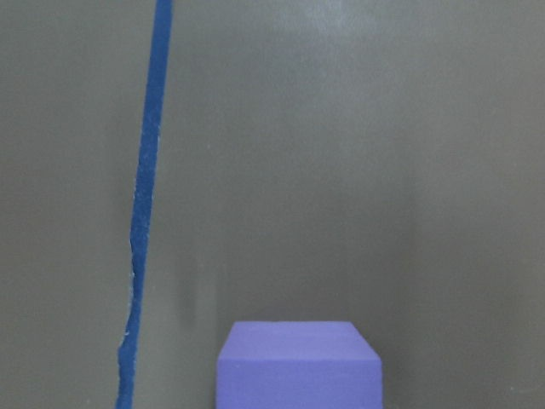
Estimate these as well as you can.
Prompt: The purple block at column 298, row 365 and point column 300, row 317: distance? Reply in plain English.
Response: They're about 69 mm apart.

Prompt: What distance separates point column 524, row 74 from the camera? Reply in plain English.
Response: Point column 524, row 74 sits about 217 mm away.

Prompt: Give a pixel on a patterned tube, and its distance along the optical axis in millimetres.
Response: This photo doesn't show any patterned tube.

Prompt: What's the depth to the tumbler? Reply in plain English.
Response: I can't spot any tumbler.

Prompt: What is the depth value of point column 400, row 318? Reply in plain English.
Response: The camera is 206 mm from point column 400, row 318.

